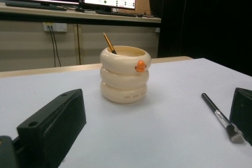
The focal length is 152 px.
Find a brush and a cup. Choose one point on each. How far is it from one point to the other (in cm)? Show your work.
Brush: at (217, 113), depth ≈ 30.4 cm
Cup: at (124, 75), depth ≈ 28.0 cm
Gap across the image ≈ 19.9 cm
Depth gap = 30.4 − 28.0 = 2.4 cm
Total distance = √(gap across the image² + depth gap²) = √(19.9² + 2.4²) = 20.0 cm
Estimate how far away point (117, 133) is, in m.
0.24
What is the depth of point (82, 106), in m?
0.08
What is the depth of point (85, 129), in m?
0.24
